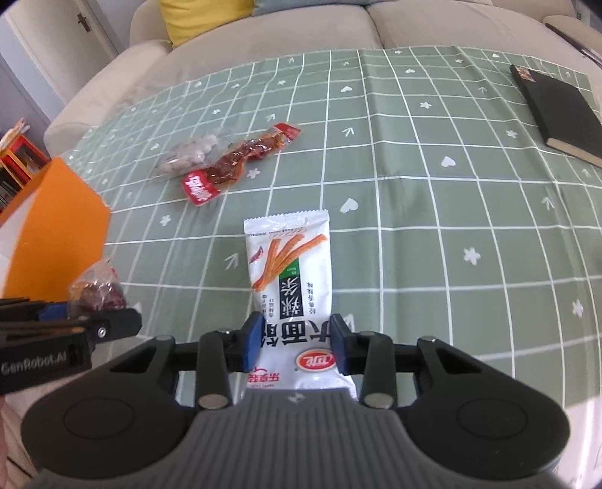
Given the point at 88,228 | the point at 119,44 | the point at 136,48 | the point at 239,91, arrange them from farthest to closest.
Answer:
the point at 119,44, the point at 136,48, the point at 239,91, the point at 88,228

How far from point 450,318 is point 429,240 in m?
0.060

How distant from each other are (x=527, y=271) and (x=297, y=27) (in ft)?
2.084

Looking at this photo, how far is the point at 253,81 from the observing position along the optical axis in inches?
15.56

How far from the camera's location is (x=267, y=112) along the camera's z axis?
326mm

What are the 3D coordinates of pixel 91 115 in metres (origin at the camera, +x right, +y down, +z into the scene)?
(-0.597, -0.401, 0.581)

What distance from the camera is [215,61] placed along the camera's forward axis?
0.488 meters

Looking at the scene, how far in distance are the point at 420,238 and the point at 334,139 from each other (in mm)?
139

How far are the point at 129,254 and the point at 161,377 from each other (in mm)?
250

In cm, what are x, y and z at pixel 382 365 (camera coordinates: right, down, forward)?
(2.4, 3.1, 7.2)

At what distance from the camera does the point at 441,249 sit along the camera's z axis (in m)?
0.187

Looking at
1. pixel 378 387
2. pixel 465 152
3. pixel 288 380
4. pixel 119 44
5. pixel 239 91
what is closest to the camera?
pixel 378 387

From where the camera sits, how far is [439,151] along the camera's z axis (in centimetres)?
23.0

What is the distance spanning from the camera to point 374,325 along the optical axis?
0.175 m

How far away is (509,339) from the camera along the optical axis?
0.143m

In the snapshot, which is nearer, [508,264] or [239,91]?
[508,264]

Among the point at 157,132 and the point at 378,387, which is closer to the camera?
the point at 378,387

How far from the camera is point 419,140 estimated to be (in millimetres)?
243

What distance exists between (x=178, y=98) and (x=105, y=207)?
0.923ft

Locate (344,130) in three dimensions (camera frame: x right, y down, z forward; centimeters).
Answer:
(4.9, -12.9, 27.3)

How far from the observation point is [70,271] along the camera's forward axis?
0.728 ft

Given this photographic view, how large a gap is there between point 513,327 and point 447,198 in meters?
0.115

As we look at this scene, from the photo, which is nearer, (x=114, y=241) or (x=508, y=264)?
(x=508, y=264)
